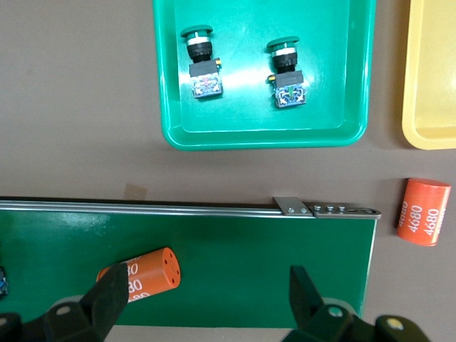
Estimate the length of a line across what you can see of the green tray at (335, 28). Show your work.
Actual size ≈ 25.1 cm
Opposite edges: (158, 75), (370, 75)
Size in the image = 370 − 158 = 212 px
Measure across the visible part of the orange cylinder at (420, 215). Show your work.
Actual size ≈ 8.5 cm
Opposite edges: (414, 243), (430, 180)
Size in the image = √((430 − 414)² + (243 − 180)²) = 65 px
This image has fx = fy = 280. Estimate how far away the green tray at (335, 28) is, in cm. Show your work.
Distance = focal length × actual size ÷ size in the image = 280 × 25.1 ÷ 212 = 33.2 cm
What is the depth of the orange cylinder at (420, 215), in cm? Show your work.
Distance = focal length × actual size ÷ size in the image = 280 × 8.5 ÷ 65 = 36.6 cm
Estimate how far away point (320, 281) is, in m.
0.334
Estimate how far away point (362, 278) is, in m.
0.338
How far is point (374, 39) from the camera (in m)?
0.338
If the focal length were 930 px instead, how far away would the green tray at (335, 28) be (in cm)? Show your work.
Distance = focal length × actual size ÷ size in the image = 930 × 25.1 ÷ 212 = 110.1 cm
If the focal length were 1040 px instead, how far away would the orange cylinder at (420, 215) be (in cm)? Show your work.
Distance = focal length × actual size ÷ size in the image = 1040 × 8.5 ÷ 65 = 136.0 cm
